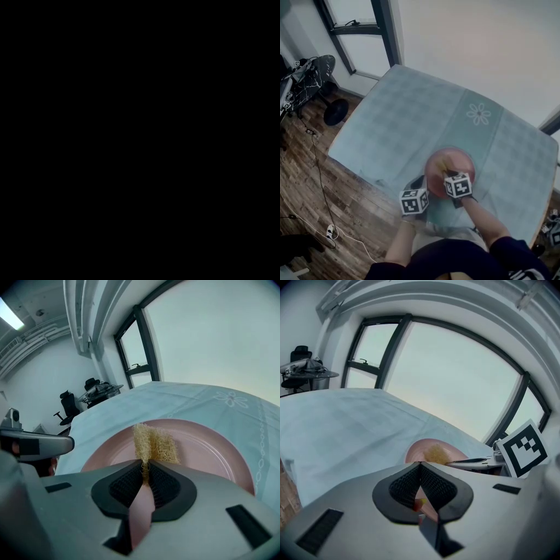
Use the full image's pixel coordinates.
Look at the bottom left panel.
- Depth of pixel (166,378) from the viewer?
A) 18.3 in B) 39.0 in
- B
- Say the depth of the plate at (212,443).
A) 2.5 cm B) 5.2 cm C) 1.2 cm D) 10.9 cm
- D
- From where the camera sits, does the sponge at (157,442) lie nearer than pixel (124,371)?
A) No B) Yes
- B
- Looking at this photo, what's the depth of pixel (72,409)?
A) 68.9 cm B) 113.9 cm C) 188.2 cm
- C
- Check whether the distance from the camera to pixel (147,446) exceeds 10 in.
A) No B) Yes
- A
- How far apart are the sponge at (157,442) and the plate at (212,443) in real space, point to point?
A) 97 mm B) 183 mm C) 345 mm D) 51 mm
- A
